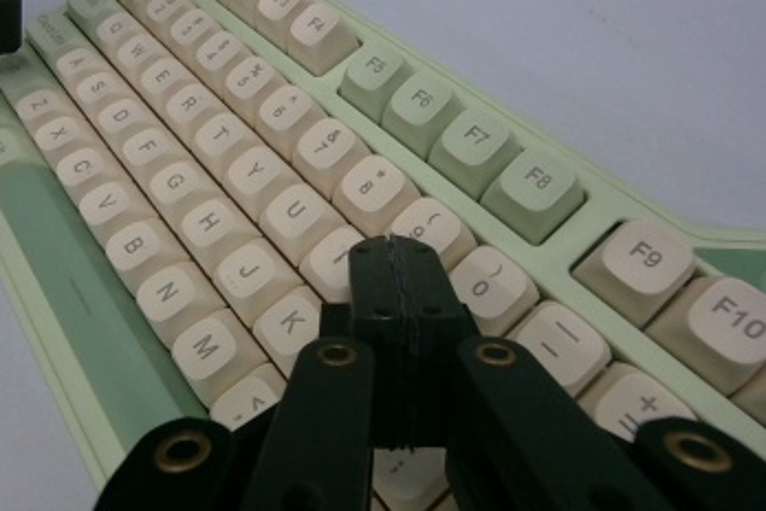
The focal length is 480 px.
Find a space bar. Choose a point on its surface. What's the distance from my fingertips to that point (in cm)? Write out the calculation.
Where the fingertips would meet: pixel (384, 274), depth ≈ 11.2 cm
Space bar: pixel (141, 390), depth ≈ 11.0 cm
Forward = object depth - fingertip depth = 11.0 - 11.2 = -0.2 cm
Right of the fingertips ≈ -5.6 cm
Down from the fingertips ≈ 2.7 cm
Distance = √(forward² + right² + down²) = √((-0.2)² + (-5.6)² + 2.7²) = 6.2 cm
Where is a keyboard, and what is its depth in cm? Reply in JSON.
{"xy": [210, 131], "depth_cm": 14.3}
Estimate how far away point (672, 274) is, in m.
0.096
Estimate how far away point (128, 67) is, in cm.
16.5
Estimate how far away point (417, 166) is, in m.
0.128
